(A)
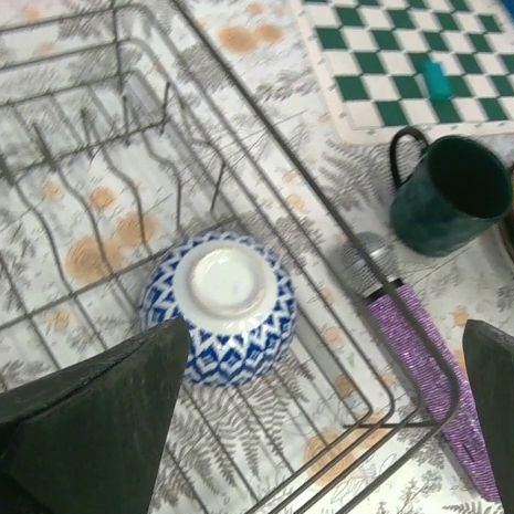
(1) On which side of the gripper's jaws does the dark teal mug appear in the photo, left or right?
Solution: Right.
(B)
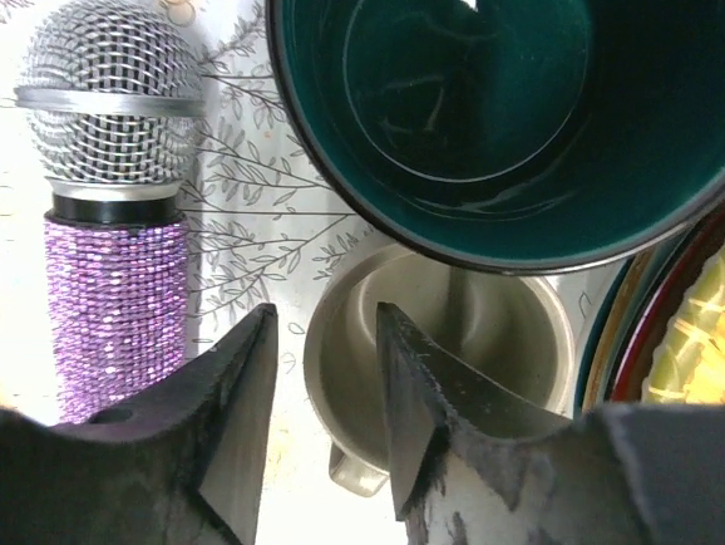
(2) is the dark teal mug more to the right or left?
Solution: Right.
